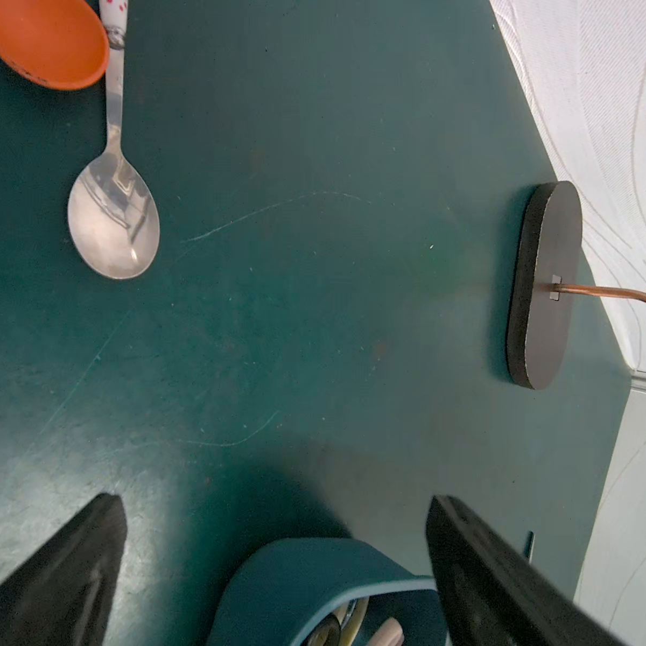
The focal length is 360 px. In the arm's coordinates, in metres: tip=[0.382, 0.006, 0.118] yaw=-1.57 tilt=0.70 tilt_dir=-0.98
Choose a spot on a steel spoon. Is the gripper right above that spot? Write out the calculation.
Steel spoon: at (114, 224)
Going straight down, the gripper lands at: (157, 403)
Error right in the image ~ -0.021 m
Error up in the image ~ 0.079 m
Image right, in the arm's axes = (cos(yaw), sin(yaw)) = (cos(-1.57), sin(-1.57)) = (0.001, -1.000)
Image up, in the arm's axes = (-sin(yaw), cos(yaw)) = (1.000, 0.001)
Move = error right * image right + error up * image up = -0.021 * (0.001, -1.000) + 0.079 * (1.000, 0.001) = (0.079, 0.021) m
New position = tip + move = (0.382, 0.006) + (0.079, 0.021) = (0.461, 0.027) m
Distance to move = sqrt(0.079**2 + 0.021**2) = 0.082 m
Lined up (within 0.02 m)? 0.082 >= 0.02, so no
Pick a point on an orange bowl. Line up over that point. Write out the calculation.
Orange bowl: at (44, 39)
Going straight down, the gripper lands at: (157, 403)
Error right in the image ~ -0.041 m
Error up in the image ~ 0.141 m
Image right, in the arm's axes = (cos(yaw), sin(yaw)) = (cos(-1.57), sin(-1.57)) = (0.001, -1.000)
Image up, in the arm's axes = (-sin(yaw), cos(yaw)) = (1.000, 0.001)
Move = error right * image right + error up * image up = -0.041 * (0.001, -1.000) + 0.141 * (1.000, 0.001) = (0.141, 0.041) m
New position = tip + move = (0.382, 0.006) + (0.141, 0.041) = (0.523, 0.047) m
Distance to move = sqrt(0.141**2 + 0.041**2) = 0.147 m
Lined up before moving (within 0.02 m)? 0.147 >= 0.02, so no
